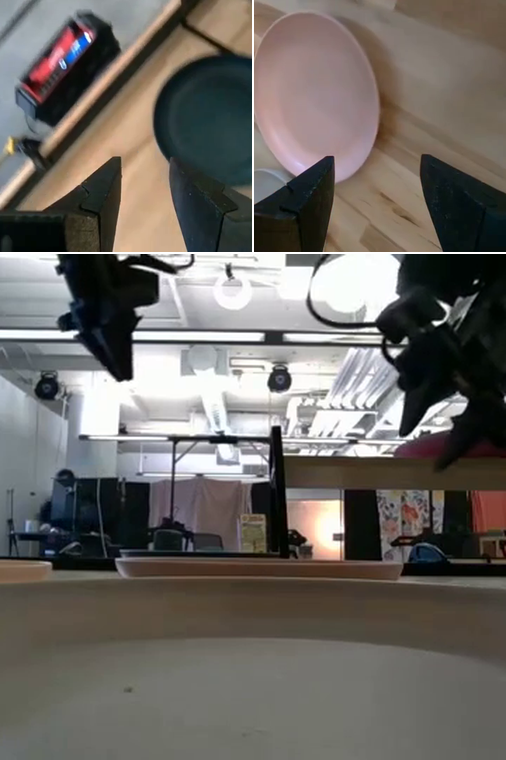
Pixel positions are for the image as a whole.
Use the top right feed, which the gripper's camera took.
> Fingertips to the pink plate at pixel (317,98), what's the distance, in cm? Just the number.
19.3
